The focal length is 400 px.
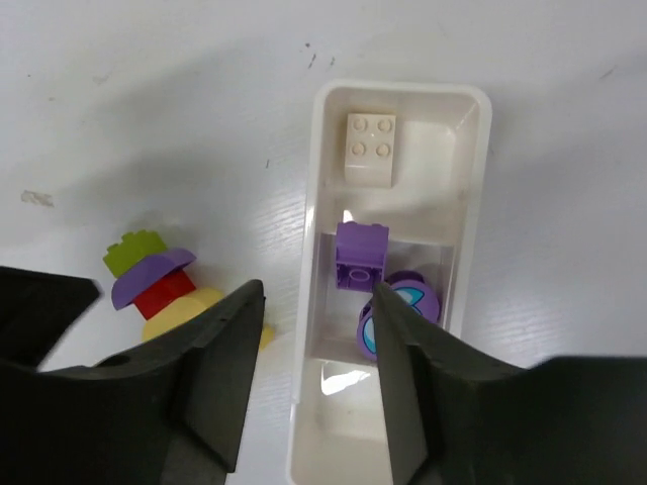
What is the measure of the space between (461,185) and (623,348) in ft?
0.566

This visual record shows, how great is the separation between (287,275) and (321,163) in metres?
0.105

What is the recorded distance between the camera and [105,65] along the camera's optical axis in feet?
1.008

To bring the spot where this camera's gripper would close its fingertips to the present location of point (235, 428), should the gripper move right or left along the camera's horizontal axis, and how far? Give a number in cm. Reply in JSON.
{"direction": "left", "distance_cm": 2.1}

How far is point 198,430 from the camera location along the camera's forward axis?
0.080m

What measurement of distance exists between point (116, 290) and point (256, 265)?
105mm

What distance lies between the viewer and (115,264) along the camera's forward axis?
0.966 ft

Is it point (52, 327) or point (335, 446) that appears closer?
point (52, 327)

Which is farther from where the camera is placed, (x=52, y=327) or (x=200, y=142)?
(x=200, y=142)

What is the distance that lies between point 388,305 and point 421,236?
0.571 ft

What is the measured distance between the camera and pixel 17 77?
320 millimetres

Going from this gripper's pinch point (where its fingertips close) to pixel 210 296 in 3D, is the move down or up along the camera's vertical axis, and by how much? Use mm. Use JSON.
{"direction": "down", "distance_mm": 25}

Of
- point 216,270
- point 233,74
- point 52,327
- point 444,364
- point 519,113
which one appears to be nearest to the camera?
point 444,364

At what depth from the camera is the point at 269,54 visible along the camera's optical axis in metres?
0.288

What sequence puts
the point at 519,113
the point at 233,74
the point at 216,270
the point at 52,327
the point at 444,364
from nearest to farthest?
the point at 444,364 < the point at 52,327 < the point at 519,113 < the point at 233,74 < the point at 216,270

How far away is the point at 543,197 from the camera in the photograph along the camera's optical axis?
0.273m

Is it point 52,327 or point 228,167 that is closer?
point 52,327

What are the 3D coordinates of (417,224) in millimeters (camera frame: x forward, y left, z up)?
(286, -61, 11)

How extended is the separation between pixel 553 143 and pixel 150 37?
0.304 meters

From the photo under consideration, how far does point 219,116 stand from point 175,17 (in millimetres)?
80

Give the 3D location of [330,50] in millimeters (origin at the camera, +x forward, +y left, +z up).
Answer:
(281, 2, 135)

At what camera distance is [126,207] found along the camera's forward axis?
12.61 inches

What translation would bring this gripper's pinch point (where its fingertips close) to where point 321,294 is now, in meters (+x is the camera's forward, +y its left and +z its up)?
(0.139, 0.002, -0.021)

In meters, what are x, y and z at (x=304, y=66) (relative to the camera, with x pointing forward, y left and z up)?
(0.285, 0.020, 0.125)

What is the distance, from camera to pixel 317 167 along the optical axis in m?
0.232

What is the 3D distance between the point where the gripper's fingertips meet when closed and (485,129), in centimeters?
13.8

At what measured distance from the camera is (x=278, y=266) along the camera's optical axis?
308mm
